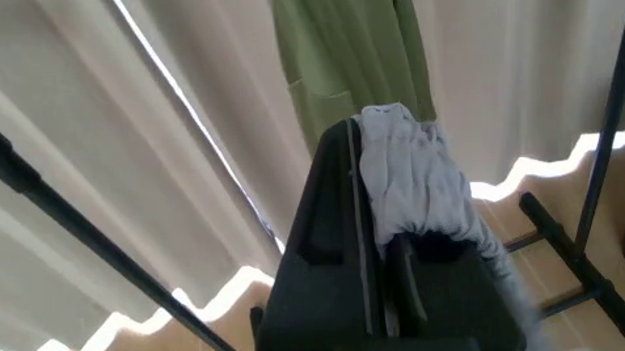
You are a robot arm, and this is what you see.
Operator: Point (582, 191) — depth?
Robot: 94.7 cm.
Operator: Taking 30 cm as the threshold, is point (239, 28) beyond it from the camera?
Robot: Yes.
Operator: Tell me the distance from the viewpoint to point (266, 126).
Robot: 75.9 cm.
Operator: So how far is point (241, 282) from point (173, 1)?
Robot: 67.5 cm.
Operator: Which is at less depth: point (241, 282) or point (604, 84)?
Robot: Point (604, 84).
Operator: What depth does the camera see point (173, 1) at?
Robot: 56.6 cm.
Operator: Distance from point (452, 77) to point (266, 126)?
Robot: 35.3 cm.
